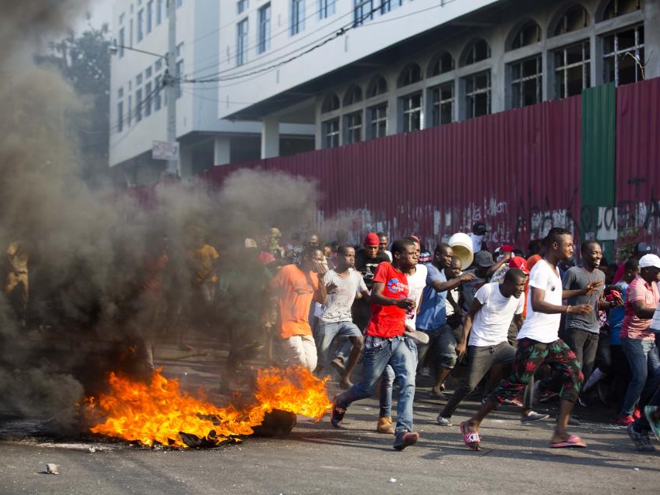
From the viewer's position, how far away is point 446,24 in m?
19.5

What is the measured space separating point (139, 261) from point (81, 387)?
134 cm

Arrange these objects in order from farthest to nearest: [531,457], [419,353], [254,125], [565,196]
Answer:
[254,125]
[565,196]
[419,353]
[531,457]

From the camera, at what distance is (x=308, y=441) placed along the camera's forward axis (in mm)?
6880

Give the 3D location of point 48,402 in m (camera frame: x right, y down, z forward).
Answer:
(-2.19, 1.21, 7.08)

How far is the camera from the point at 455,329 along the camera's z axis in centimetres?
991

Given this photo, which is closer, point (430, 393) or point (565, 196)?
point (430, 393)

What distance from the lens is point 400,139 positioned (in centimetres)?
1785

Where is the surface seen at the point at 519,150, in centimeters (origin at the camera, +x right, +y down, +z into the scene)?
(303, -155, 1450)

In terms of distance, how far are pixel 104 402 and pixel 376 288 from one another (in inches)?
87.0

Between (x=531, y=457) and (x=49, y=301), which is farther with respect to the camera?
(x=49, y=301)

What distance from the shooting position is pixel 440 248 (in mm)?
9469

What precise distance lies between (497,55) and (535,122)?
19.4 feet

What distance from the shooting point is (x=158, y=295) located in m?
7.75

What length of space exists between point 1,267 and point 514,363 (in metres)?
4.23

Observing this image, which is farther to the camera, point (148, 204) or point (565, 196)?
point (565, 196)

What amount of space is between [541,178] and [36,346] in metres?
9.04

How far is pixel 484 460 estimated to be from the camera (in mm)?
6325

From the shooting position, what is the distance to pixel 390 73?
24146 mm

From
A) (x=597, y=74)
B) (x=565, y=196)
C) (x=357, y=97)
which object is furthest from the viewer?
(x=357, y=97)

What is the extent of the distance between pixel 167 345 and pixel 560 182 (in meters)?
7.95

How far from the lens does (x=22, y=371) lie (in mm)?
7254

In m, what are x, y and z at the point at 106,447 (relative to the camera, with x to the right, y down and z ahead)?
(-1.56, 1.40, 6.35)
